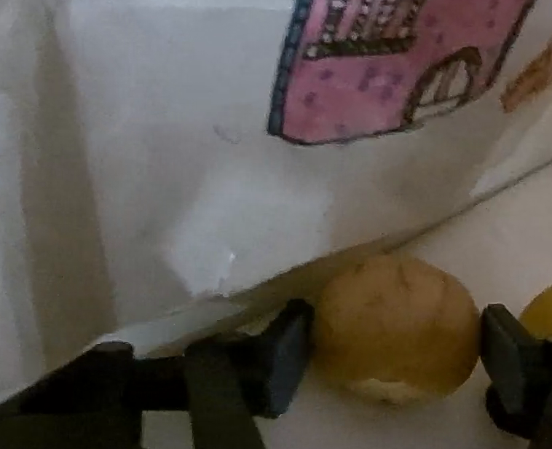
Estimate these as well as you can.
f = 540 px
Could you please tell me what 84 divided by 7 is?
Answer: 84 divided by 7 is 12.
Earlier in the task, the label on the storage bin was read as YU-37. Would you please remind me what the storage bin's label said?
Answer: The storage bin's label said YU-37.
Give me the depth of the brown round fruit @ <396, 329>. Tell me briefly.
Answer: The camera is 13.0 cm from the brown round fruit @ <396, 329>.
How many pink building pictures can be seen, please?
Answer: Just one.
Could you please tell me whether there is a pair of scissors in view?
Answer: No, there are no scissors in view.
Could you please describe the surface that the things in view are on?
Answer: They are on a plain, pale surface.
